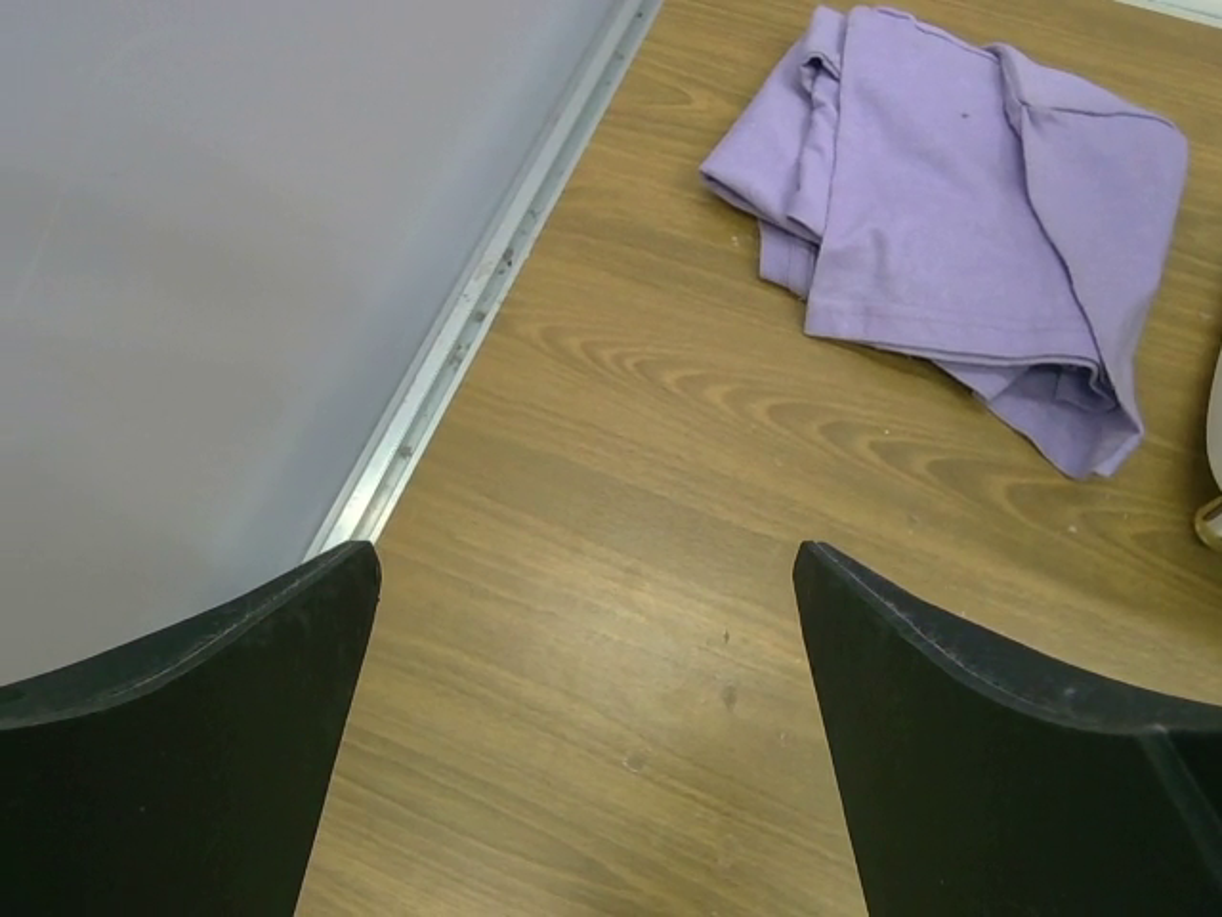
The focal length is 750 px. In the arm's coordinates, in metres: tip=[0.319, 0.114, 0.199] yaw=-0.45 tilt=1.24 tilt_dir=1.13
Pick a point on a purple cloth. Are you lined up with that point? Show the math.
Purple cloth: pixel (965, 205)
Going straight down, the gripper lands at: (614, 664)
Offset right in the picture ≈ 0.165 m
Offset up in the picture ≈ 0.201 m
Picture right, in the arm's axes = (cos(yaw), sin(yaw)) = (cos(-0.45), sin(-0.45)) = (0.900, -0.435)
Picture up, in the arm's axes = (-sin(yaw), cos(yaw)) = (0.435, 0.900)
Move = offset right × picture right + offset up × picture up = 0.165 × (0.900, -0.435) + 0.201 × (0.435, 0.900) = (0.236, 0.109) m
New position = tip + move = (0.319, 0.114) + (0.236, 0.109) = (0.555, 0.223) m
Distance to move = √(0.236² + 0.109²) = 0.260 m
Lined up (within 0.02 m)? 0.260 ≥ 0.02, so no
